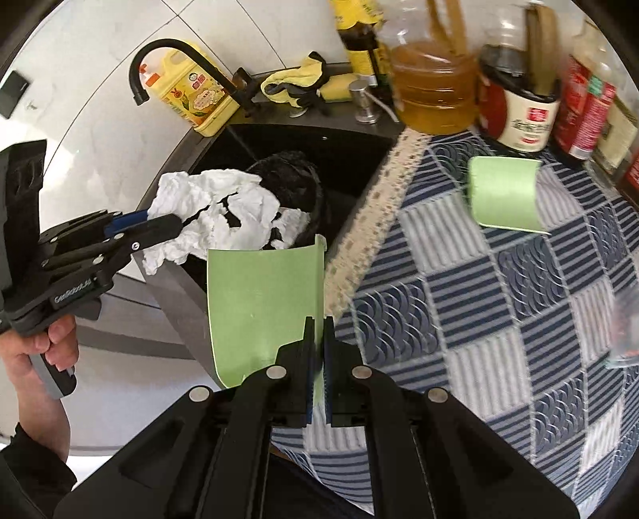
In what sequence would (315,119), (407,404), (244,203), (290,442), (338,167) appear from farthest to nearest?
(338,167) > (315,119) > (290,442) > (244,203) > (407,404)

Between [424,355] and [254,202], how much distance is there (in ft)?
0.625

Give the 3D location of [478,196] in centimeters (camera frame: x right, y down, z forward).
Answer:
(14.8, -6.3, 18.3)

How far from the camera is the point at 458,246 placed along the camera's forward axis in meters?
0.207

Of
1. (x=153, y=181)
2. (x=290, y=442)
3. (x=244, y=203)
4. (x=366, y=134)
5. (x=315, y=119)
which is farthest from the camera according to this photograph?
(x=153, y=181)

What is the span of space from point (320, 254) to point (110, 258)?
0.120 meters

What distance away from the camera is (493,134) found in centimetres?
19.9

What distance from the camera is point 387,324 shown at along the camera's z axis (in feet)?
0.704

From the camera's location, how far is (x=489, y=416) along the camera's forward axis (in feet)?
0.479

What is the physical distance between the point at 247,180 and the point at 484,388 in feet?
0.874

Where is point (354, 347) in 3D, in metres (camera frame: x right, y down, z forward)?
(0.015, 0.034, 0.096)

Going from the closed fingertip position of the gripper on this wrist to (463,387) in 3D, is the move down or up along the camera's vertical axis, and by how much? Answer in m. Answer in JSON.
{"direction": "down", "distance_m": 0.071}

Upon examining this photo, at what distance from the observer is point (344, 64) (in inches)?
12.74

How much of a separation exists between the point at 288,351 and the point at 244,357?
0.054 metres

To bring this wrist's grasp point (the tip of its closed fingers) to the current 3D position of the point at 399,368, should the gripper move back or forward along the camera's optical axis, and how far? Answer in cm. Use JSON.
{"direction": "forward", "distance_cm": 6.8}

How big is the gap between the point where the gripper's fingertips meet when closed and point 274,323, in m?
0.024

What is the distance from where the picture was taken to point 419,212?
0.766 ft

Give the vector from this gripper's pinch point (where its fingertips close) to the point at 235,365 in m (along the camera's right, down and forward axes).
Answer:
(-0.049, 0.023, 0.002)

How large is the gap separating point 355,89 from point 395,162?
113 mm

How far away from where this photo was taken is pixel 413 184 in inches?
9.59

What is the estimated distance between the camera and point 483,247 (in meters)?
0.197

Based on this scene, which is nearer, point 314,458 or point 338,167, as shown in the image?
point 314,458

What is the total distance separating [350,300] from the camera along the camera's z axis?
23.5 centimetres

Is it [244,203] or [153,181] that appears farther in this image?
[153,181]

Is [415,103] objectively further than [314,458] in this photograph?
Yes

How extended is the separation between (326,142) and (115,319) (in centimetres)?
72.2

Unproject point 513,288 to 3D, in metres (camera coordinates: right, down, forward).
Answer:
(0.183, 0.021, 0.173)
